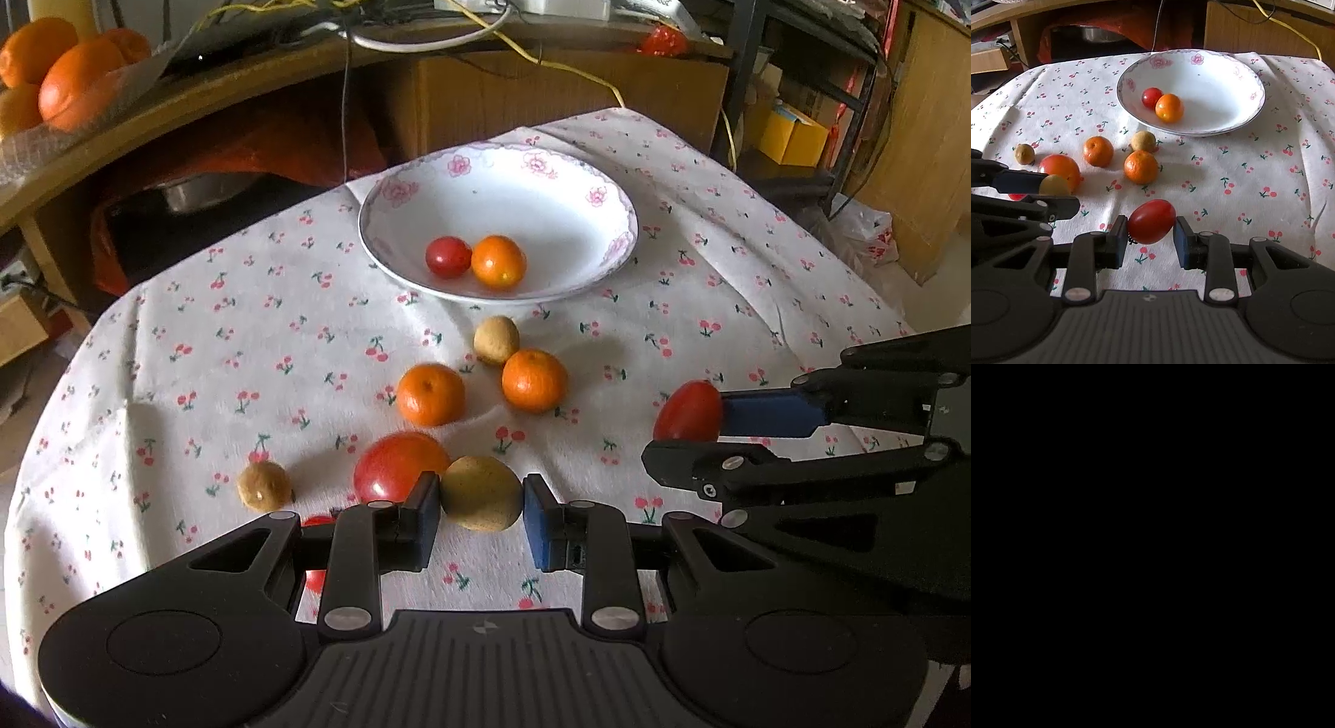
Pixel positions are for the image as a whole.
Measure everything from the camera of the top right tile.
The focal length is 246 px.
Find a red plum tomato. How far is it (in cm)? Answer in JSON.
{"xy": [1151, 221], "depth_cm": 13.0}
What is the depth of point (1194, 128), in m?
0.260
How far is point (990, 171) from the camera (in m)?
0.147
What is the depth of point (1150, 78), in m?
0.320
